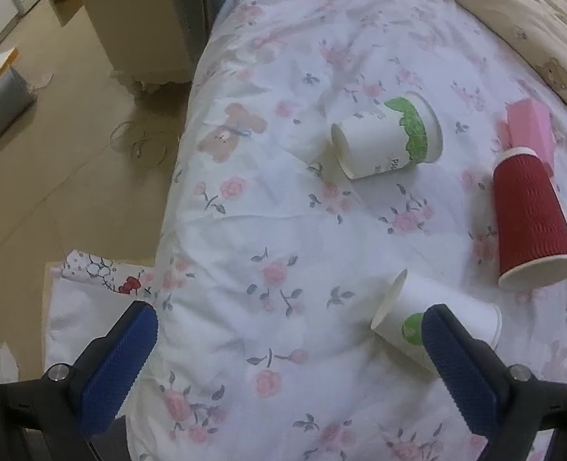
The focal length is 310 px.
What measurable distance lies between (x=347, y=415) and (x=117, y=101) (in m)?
1.11

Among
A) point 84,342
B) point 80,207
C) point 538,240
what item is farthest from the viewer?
point 80,207

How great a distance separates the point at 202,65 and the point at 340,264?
29.4 centimetres

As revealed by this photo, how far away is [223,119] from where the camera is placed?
279mm

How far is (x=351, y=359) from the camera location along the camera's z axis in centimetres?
22.3

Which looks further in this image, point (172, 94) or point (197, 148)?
point (172, 94)

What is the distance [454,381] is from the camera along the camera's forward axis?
79mm

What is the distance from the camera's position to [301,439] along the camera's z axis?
189 millimetres

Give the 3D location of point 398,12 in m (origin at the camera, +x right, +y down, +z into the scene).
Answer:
(0.179, -0.338, 0.378)

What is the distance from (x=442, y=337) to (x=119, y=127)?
1.04m

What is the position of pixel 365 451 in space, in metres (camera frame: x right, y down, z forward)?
(0.062, 0.172, 0.192)

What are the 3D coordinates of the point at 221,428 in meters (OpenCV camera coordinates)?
(-0.042, 0.135, 0.180)

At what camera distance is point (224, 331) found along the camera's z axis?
0.22 meters

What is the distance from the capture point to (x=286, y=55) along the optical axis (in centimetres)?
31.9

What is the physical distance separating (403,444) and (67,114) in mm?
1285

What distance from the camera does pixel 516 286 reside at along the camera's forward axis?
238 mm

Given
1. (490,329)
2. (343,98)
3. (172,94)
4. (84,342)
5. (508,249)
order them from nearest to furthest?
(490,329) < (508,249) < (343,98) < (84,342) < (172,94)

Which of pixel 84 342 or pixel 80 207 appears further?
pixel 80 207

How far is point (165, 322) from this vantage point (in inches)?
8.58

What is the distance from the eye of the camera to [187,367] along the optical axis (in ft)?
0.65

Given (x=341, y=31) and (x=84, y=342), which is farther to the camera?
(x=84, y=342)

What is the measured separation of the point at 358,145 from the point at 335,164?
1.70 inches

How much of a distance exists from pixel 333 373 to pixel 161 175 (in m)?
0.76
